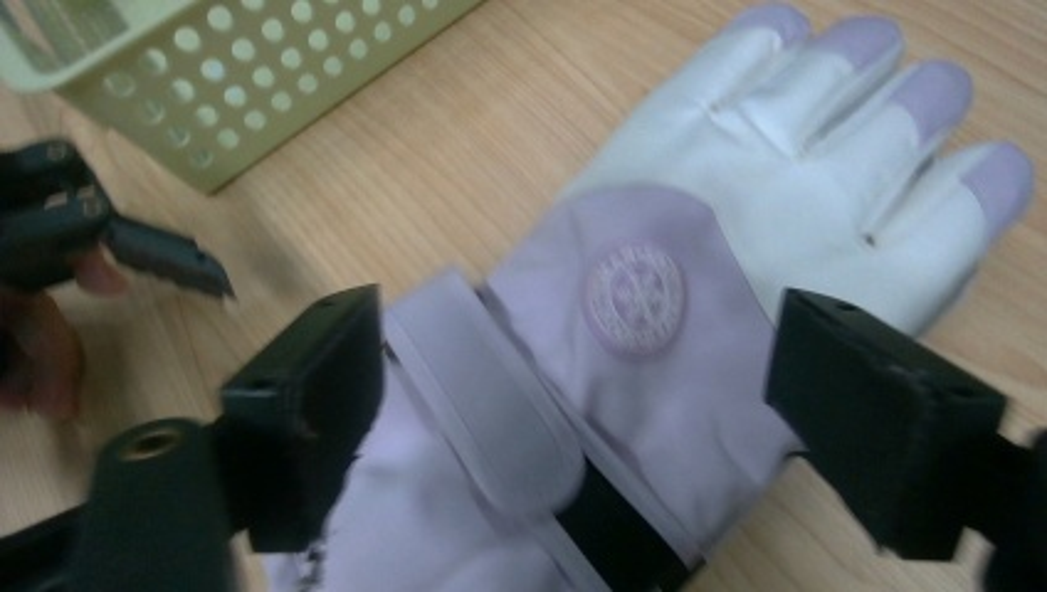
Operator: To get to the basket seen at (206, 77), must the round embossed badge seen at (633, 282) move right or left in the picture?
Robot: Left.
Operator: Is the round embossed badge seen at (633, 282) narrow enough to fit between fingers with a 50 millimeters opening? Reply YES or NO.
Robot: YES.
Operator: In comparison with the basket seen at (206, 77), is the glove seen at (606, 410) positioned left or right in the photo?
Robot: Right.
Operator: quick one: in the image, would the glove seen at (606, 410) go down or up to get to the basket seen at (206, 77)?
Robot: Up.
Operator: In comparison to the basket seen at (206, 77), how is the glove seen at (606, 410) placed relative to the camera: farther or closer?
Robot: Closer.
